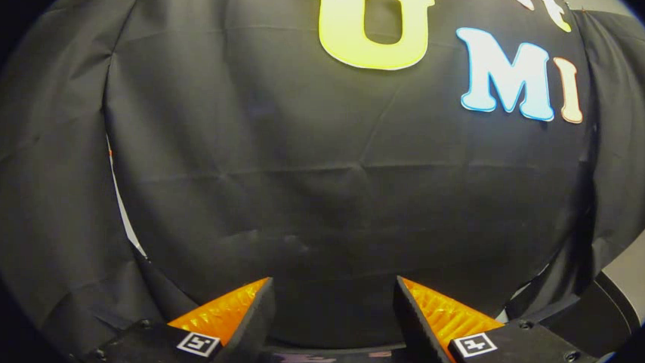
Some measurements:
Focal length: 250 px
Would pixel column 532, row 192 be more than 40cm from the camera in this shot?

yes

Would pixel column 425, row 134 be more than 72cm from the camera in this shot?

no

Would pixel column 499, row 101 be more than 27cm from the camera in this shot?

yes

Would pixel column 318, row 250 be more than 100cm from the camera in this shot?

no

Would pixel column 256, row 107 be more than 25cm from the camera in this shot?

yes

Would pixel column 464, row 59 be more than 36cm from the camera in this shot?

yes

